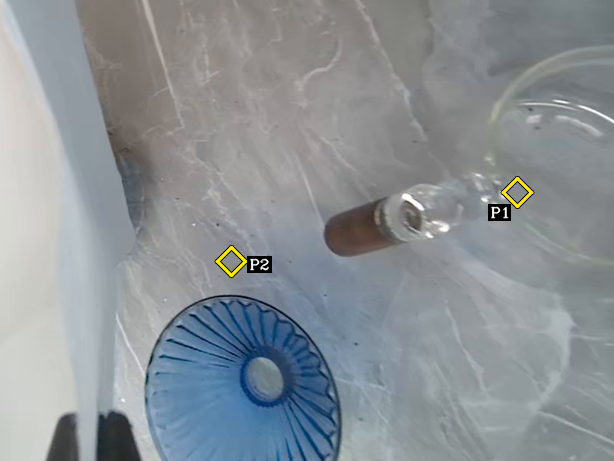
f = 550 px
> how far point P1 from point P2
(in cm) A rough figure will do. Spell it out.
Sixteen centimetres
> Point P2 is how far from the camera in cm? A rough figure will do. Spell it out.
Thirty-eight centimetres
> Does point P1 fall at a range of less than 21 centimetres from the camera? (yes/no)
No
